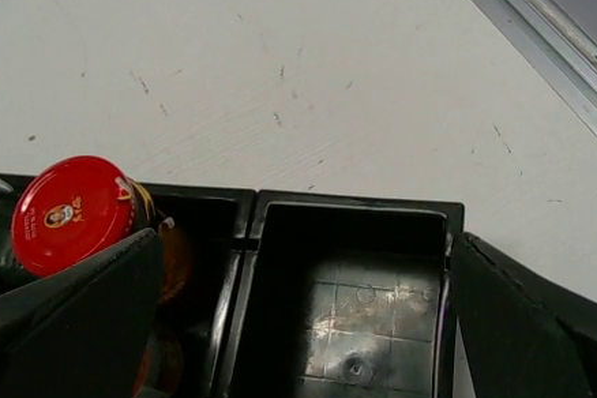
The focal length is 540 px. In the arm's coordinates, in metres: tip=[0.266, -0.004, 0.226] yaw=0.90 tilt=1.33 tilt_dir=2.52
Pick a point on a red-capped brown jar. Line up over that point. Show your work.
Red-capped brown jar: at (81, 205)
Where the gripper would land: (393, 352)
Offset right in the image ~ -0.136 m
Offset up in the image ~ 0.054 m
Image right, in the arm's axes = (cos(yaw), sin(yaw)) = (cos(0.90), sin(0.90)) = (0.622, 0.783)
Image up, in the arm's axes = (-sin(yaw), cos(yaw)) = (-0.783, 0.622)
Move = offset right * image right + offset up * image up = -0.136 * (0.622, 0.783) + 0.054 * (-0.783, 0.622) = (-0.127, -0.073) m
Target = tip + move = (0.266, -0.004) + (-0.127, -0.073) = (0.139, -0.077) m
Distance to move = sqrt((-0.127)**2 + (-0.073)**2) = 0.146 m
Lined up already (within 0.02 m)? 0.146 >= 0.02, so no
